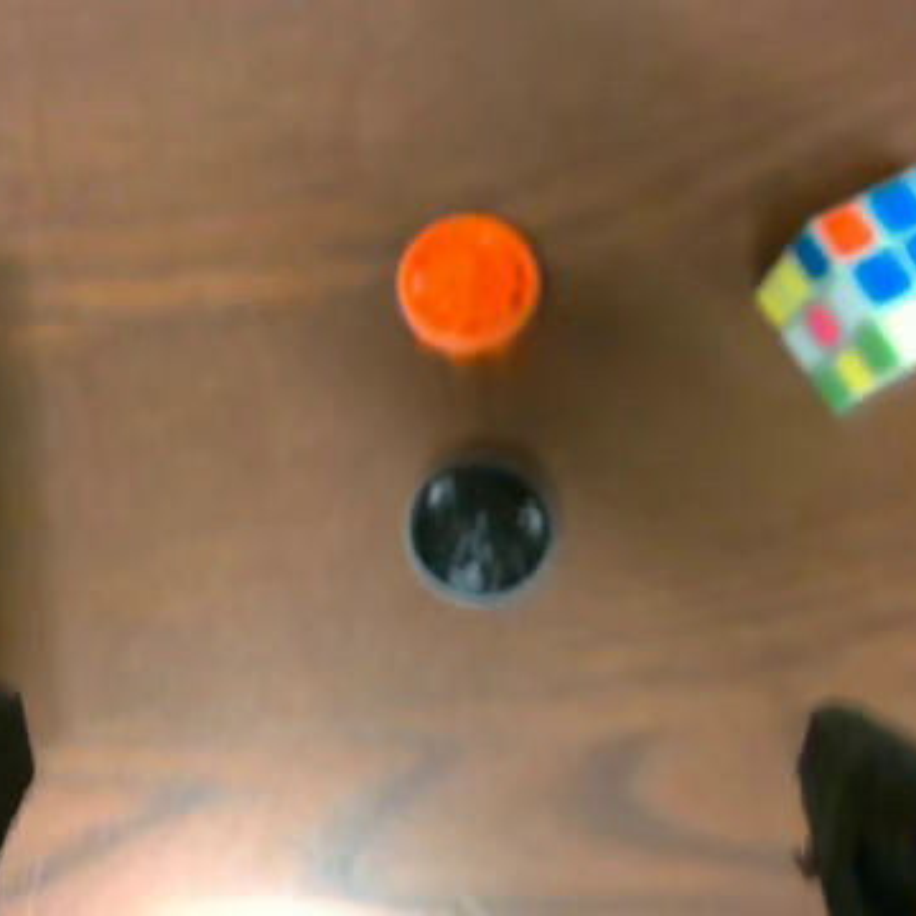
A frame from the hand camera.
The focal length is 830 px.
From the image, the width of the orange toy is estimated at 5.2 cm.
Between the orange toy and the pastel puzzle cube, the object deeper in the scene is the orange toy.
